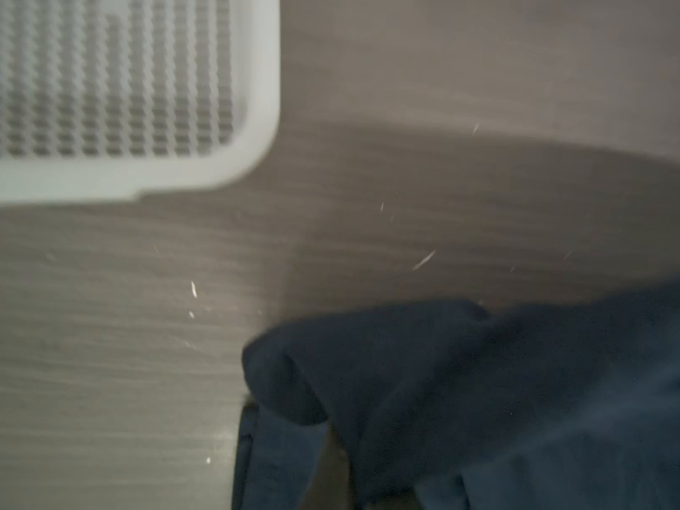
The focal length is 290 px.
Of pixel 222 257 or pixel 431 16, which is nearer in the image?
pixel 222 257

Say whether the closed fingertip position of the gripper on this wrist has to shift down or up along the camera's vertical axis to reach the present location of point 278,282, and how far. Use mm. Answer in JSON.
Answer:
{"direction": "up", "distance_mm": 27}

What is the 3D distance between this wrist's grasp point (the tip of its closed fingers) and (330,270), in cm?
14.7

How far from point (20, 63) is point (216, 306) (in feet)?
0.727

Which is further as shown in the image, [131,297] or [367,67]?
[367,67]

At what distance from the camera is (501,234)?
0.824 ft

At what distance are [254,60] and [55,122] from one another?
19.2cm

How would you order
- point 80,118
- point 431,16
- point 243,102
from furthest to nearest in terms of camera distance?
point 431,16, point 80,118, point 243,102

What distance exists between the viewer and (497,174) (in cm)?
25.4

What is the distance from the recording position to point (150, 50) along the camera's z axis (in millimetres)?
228

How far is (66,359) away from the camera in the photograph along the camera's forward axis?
219mm

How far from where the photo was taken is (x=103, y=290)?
0.223 metres

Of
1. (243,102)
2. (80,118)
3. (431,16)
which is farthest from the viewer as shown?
(431,16)

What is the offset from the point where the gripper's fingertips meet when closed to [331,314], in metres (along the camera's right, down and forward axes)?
(-0.010, -0.003, 0.140)

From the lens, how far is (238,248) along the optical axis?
0.232 metres

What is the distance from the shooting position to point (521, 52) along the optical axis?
0.858 feet

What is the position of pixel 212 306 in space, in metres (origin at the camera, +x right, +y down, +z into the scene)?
(-0.098, 0.037, 0.229)

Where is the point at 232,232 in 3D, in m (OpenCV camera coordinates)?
(-0.085, -0.017, 0.232)

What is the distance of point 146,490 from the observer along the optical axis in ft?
0.719

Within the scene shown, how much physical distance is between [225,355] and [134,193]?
0.455ft

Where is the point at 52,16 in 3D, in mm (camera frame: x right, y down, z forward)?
(-219, -170, 223)

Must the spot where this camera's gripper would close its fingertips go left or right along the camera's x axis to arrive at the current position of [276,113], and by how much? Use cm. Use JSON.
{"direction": "left", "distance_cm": 3.5}

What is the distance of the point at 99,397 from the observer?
0.219 m

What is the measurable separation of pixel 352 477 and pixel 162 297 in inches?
8.43

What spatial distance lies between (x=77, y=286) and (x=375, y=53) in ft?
0.972

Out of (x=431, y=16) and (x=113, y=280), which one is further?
(x=431, y=16)
